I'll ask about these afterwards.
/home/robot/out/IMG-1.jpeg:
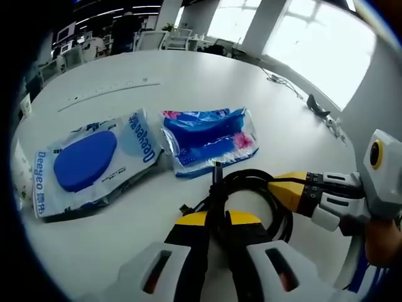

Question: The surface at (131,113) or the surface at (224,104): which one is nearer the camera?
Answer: The surface at (131,113) sits closer.

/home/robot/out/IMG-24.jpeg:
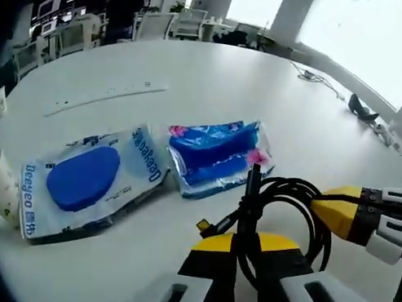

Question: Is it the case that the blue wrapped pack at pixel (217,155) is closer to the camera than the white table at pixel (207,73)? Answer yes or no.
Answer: yes

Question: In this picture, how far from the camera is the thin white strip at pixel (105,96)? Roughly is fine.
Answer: About 30 centimetres.

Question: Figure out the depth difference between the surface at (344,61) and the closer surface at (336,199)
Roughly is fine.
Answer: My estimate is 121 centimetres.

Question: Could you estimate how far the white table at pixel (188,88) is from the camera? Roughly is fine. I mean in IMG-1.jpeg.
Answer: 28 centimetres, roughly.

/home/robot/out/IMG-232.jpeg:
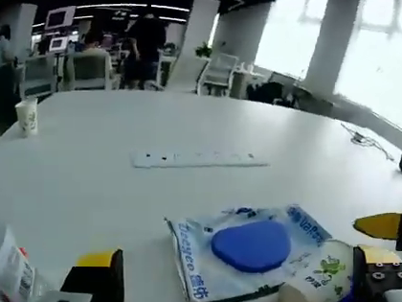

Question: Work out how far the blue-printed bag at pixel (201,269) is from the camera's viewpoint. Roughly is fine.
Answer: About 19 centimetres.

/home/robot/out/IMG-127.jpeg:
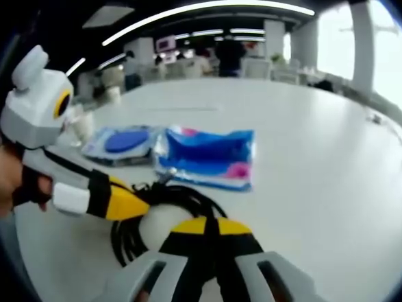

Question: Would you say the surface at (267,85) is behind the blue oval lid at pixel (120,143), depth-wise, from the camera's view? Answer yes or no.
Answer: yes

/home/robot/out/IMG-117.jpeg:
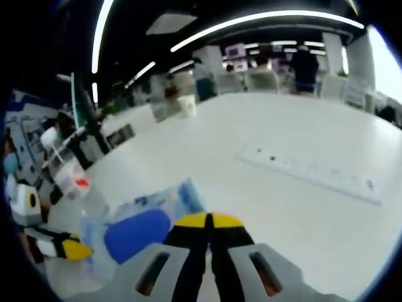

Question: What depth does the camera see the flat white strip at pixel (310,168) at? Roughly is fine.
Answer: It's roughly 16 centimetres from the lens.

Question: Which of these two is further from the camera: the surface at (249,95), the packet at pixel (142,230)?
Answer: That's the surface at (249,95).

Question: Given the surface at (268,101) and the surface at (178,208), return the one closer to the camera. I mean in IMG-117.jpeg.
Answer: Should be the surface at (178,208).

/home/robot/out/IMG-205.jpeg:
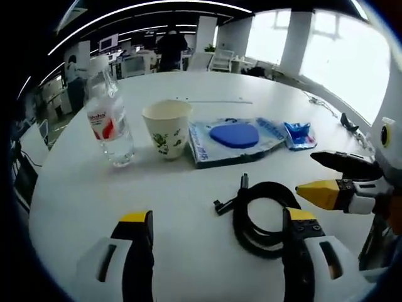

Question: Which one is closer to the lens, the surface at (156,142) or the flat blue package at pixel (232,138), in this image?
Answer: The surface at (156,142) is in front.

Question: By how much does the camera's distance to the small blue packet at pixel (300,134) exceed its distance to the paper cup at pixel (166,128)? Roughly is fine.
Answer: Around 14 centimetres deeper.

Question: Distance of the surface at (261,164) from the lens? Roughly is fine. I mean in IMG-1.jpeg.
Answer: Estimated at 19 centimetres.

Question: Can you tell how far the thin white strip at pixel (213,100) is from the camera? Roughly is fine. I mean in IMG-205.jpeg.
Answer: The depth is 41 centimetres.

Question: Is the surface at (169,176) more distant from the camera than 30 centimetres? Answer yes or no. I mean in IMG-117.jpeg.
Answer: no

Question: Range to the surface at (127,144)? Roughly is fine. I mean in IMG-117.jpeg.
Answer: The surface at (127,144) sits about 45 centimetres away.

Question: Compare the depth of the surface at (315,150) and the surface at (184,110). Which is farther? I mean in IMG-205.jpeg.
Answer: Looks like the surface at (315,150).

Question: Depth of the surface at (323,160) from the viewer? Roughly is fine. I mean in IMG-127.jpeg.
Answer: It's about 17 centimetres away.

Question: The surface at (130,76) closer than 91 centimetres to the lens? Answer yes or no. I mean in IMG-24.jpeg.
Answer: yes

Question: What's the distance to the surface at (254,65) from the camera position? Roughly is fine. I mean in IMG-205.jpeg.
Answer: I'd say 252 centimetres.

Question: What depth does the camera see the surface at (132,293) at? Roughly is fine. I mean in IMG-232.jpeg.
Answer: The camera is 16 centimetres from the surface at (132,293).

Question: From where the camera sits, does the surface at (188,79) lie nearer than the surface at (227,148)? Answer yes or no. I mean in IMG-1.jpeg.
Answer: no

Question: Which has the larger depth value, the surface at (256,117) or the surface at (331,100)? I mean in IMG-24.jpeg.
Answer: That's the surface at (331,100).

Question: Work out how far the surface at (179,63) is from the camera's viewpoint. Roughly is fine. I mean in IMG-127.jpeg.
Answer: Maybe 200 centimetres.

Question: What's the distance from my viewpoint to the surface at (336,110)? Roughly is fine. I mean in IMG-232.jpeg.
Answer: That's 195 centimetres.

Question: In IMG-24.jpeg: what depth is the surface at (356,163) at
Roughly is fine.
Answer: About 28 centimetres from the camera.

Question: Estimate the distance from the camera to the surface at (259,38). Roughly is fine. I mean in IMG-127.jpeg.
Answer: The surface at (259,38) sits about 370 centimetres away.

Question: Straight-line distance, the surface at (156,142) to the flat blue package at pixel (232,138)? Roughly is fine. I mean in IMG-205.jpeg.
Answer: Estimated: 14 centimetres.

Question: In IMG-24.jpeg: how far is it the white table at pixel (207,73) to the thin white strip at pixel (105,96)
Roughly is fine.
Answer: Straight line: 28 centimetres.

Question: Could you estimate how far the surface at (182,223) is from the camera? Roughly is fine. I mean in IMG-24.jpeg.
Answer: Around 16 centimetres.

